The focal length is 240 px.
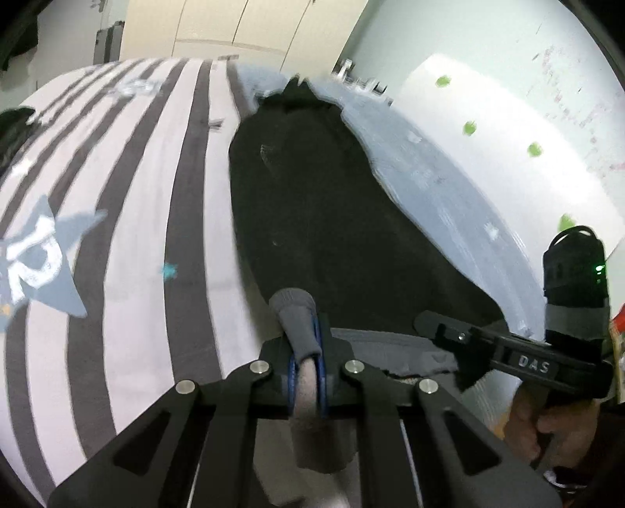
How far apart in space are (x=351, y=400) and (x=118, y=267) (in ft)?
0.735

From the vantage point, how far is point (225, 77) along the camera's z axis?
1.967ft

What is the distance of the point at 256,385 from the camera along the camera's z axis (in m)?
0.071

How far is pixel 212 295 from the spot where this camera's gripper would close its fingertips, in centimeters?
11.1

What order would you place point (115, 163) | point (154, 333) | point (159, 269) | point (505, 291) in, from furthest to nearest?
point (505, 291) → point (115, 163) → point (159, 269) → point (154, 333)

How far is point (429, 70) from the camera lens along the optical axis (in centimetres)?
93.2

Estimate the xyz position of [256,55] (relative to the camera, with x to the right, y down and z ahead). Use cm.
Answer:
(-31.5, -131.8, 114.4)

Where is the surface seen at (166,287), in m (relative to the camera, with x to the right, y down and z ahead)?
(-0.124, 0.027, 0.190)

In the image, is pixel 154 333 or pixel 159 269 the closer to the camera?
pixel 154 333

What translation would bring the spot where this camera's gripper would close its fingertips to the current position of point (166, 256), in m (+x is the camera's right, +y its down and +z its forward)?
(-0.133, -0.036, 0.076)

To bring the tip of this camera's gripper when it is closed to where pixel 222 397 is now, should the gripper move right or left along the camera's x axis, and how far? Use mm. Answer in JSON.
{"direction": "left", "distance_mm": 25}

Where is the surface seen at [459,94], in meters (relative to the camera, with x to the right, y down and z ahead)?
(0.788, -0.828, 0.828)

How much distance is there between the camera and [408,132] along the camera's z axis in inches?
36.09

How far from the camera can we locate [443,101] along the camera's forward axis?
912 mm

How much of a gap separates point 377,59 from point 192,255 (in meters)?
2.011

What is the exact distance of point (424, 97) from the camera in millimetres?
1002

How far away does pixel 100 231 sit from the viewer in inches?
7.37

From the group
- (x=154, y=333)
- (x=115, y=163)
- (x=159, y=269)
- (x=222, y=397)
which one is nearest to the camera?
(x=222, y=397)

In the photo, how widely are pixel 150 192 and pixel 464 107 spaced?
1.315 m

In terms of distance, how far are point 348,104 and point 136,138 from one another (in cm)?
80.4

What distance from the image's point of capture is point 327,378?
0.075 metres

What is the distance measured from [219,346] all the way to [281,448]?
0.325 ft

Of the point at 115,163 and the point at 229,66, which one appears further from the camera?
the point at 229,66

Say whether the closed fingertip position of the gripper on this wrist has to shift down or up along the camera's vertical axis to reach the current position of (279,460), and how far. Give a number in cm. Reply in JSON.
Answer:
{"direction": "down", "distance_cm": 12.4}

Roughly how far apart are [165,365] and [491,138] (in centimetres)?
128.2

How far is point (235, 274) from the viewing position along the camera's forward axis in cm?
22.6

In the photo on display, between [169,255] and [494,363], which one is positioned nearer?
[494,363]
